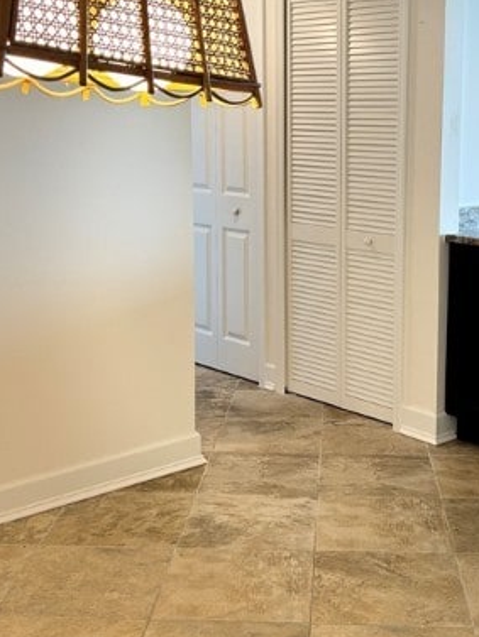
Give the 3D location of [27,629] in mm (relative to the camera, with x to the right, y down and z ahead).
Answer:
(-607, 895, 2820)

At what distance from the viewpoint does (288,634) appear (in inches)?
108

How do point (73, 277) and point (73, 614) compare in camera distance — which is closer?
point (73, 614)

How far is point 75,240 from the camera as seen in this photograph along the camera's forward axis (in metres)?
3.53

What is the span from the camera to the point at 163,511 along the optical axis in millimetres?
3595

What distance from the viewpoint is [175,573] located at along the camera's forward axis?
311 centimetres

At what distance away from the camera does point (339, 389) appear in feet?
15.4

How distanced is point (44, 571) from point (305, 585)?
86cm

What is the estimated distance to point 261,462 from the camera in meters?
4.04

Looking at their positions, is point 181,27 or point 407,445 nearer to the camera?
point 181,27

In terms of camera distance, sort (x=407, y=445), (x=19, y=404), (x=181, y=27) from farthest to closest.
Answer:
1. (x=407, y=445)
2. (x=19, y=404)
3. (x=181, y=27)

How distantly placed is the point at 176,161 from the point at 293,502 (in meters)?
1.44

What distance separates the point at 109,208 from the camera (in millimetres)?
3607

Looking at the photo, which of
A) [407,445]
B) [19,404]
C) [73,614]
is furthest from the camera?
[407,445]

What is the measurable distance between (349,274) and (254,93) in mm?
2533

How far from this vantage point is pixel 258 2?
4629 mm

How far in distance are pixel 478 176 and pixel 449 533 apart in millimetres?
1691

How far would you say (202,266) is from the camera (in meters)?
5.35

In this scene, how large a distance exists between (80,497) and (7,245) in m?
1.04

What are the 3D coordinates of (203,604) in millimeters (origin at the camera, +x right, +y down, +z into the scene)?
(-103, 868, 2924)

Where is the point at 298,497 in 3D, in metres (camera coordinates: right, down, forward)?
(0.24, 0.70, 3.67)

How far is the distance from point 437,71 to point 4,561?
2.56 metres

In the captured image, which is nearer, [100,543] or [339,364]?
[100,543]
